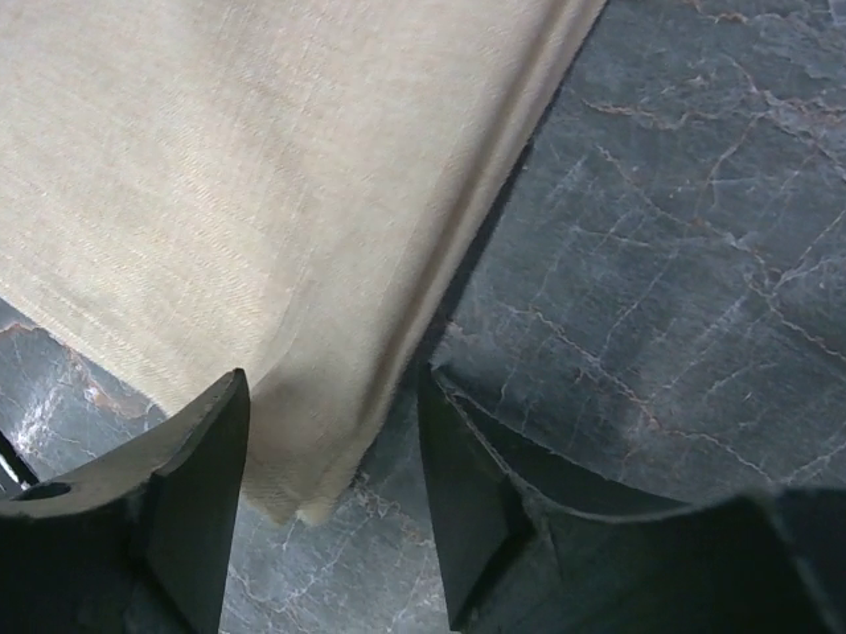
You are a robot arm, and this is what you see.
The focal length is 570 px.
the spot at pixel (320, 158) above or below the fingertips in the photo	Above
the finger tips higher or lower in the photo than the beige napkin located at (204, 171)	Lower
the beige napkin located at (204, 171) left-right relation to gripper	Left
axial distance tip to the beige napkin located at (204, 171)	6 cm
